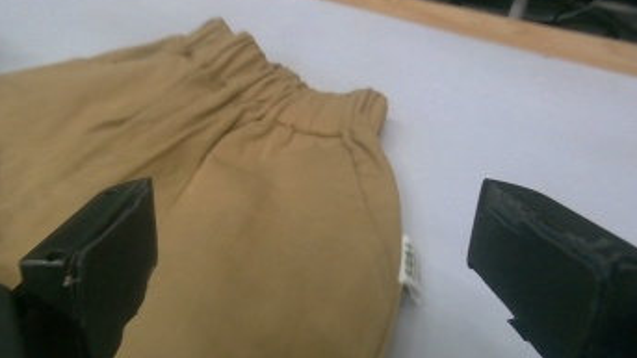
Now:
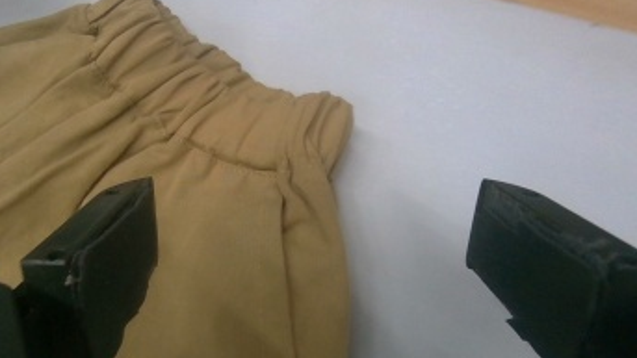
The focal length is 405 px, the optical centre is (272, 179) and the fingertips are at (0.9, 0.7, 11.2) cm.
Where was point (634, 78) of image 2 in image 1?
[575, 90]
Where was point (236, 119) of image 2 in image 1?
[306, 108]
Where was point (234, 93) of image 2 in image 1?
[303, 92]
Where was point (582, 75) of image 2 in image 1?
[540, 88]
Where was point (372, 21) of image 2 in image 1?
[389, 51]
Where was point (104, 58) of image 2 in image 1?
[218, 64]
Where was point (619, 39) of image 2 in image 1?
[563, 66]
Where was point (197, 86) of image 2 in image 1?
[278, 86]
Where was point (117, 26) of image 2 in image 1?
[222, 45]
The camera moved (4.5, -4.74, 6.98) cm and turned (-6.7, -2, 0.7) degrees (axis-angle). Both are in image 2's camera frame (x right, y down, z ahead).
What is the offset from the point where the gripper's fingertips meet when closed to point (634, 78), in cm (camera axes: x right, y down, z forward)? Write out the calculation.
In image 1: (575, 90)
Lens distortion: small
Corrected for the turn = (575, 90) rotated by (6.7, 2, -0.7) degrees = (607, 31)
Disparity in y = 31 - 78 = -47 px
Pixels from centre = 31 - 179 = -148 px
Depth = (focal length × move down - pixels from centre × move ahead) / disparity = (405 × (-4.74) - (-148) × 6.98) / (-47) = (-1919.7 - (-1033.04)) / (-47) = -886.66 / (-47) = 18.9 cm
Right of the camera = (x - centre x) × depth / focal length = (634 - 272) × 18.9 / 405 = 16.9 cm
Down from the camera = (y - centre y) × depth / focal length = (78 - 179) × 18.9 / 405 = -4.7 cm
From the fingertips = (right, down, depth) - fingertips = (16.9, -4.7, 18.9) - (0.9, 0.7, 11.2) = (16.0, -5.4, 7.7) cm
Between the fingers? no
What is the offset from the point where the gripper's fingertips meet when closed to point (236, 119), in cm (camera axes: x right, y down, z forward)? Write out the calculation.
In image 1: (306, 108)
Lens distortion: small
Corrected for the turn = (306, 108) rotated by (6.7, 2, -0.7) degrees = (320, 57)
Disparity in x = 320 - 236 = 84 px
Pixels from centre = 320 - 272 = 48 px
Depth = (focal length × move right - pixels from centre × move ahead) / disparity = (405 × 4.5 - 48 × 6.98) / 84 = (1822.5 - 335.04) / 84 = 1487.46 / 84 = 17.7 cm
Right of the camera = (x - centre x) × depth / focal length = (236 - 272) × 17.7 / 405 = -1.6 cm
Down from the camera = (y - centre y) × depth / focal length = (119 - 179) × 17.7 / 405 = -2.6 cm
From the fingertips = (right, down, depth) - fingertips = (-1.6, -2.6, 17.7) - (0.9, 0.7, 11.2) = (-2.5, -3.3, 6.5) cm
Between the fingers? no
